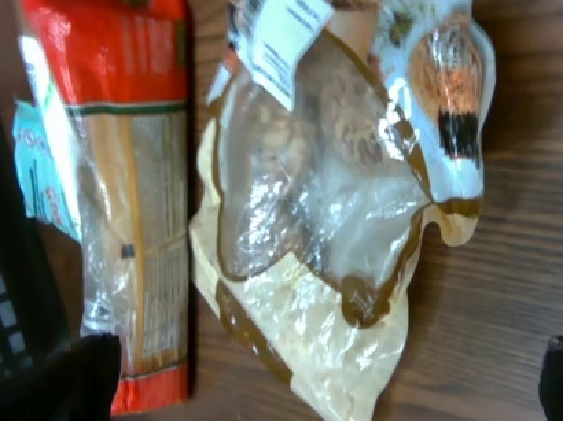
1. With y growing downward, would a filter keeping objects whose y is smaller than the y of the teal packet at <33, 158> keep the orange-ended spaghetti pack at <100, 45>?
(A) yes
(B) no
A
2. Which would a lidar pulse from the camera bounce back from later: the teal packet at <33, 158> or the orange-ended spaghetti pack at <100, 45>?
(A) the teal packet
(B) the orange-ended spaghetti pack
A
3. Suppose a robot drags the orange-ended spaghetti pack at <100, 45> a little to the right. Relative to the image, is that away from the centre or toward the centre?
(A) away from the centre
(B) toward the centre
B
